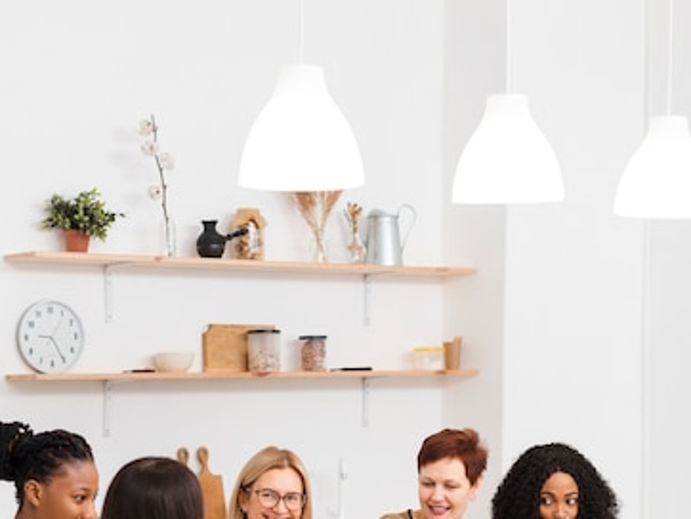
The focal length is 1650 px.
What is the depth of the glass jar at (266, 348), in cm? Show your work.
Endpoints: (263, 328), (263, 373)
Physical size ≈ 16.8 cm
Apparent size = 373 − 328 = 45 px
Depth = focal length × physical size ÷ apparent size = 1650 × 16.8 ÷ 45 = 616.0 cm
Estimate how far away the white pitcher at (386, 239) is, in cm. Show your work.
Endpoints: (401, 204), (401, 265)
Physical size ≈ 23.9 cm
Apparent size = 265 − 204 = 61 px
Depth = focal length × physical size ÷ apparent size = 1650 × 23.9 ÷ 61 = 646.5 cm
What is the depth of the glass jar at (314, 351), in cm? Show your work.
Endpoints: (313, 335), (313, 372)
Physical size ≈ 14.1 cm
Apparent size = 372 − 335 = 37 px
Depth = focal length × physical size ÷ apparent size = 1650 × 14.1 ÷ 37 = 628.8 cm
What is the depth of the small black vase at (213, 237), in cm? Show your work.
Endpoints: (211, 219), (211, 258)
Physical size ≈ 14.3 cm
Apparent size = 258 − 219 = 39 px
Depth = focal length × physical size ÷ apparent size = 1650 × 14.3 ÷ 39 = 605.0 cm
